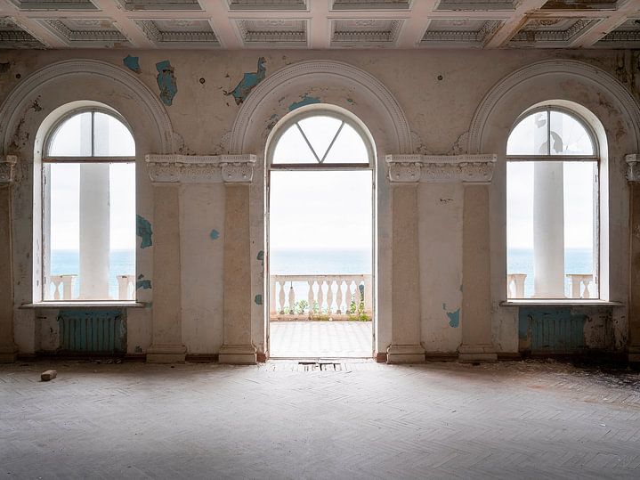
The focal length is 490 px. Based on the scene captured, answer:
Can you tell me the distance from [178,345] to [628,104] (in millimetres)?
7442

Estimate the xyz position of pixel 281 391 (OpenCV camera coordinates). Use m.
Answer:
(-0.46, 1.81, 5.84)

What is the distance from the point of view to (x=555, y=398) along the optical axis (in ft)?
18.1

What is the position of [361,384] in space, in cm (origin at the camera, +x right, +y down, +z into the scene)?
(52, 181, 610)

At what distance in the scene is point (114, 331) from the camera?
715 centimetres

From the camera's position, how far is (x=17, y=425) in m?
4.73

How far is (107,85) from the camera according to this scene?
7.13 m

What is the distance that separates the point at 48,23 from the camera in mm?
6354

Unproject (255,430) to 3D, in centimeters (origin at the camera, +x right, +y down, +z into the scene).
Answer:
(-61, 180, 461)

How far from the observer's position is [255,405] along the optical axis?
5318 millimetres

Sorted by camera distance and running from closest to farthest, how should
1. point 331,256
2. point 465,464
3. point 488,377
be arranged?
point 465,464 < point 488,377 < point 331,256

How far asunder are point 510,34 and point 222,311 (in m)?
5.57

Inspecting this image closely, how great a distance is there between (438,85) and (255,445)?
18.0ft

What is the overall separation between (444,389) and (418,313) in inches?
56.5

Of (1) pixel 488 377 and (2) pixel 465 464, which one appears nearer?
(2) pixel 465 464

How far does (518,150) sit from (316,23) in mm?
3638

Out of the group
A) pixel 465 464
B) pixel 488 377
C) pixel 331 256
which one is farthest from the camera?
pixel 331 256

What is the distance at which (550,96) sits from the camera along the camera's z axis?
23.4 ft

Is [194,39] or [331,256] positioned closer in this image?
[194,39]

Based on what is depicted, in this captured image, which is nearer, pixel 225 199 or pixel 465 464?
pixel 465 464

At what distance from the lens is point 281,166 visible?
7.43 m

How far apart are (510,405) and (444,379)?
1078 millimetres

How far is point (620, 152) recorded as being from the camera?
23.5ft
